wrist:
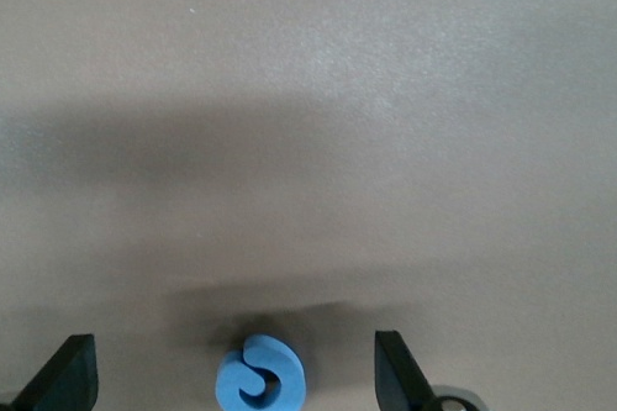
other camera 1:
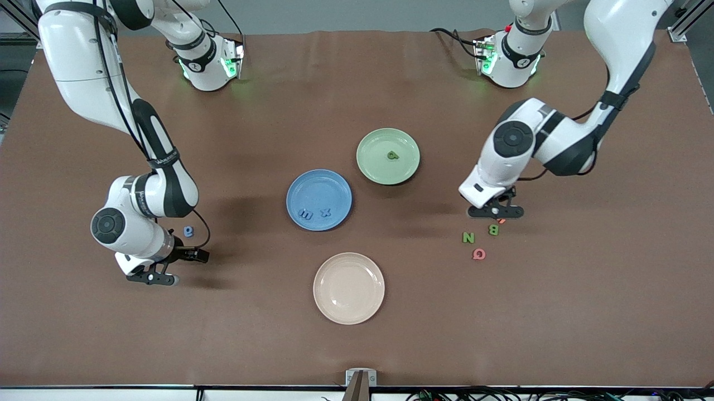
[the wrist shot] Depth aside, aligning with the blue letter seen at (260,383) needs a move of 9 mm to the right and 17 mm down.
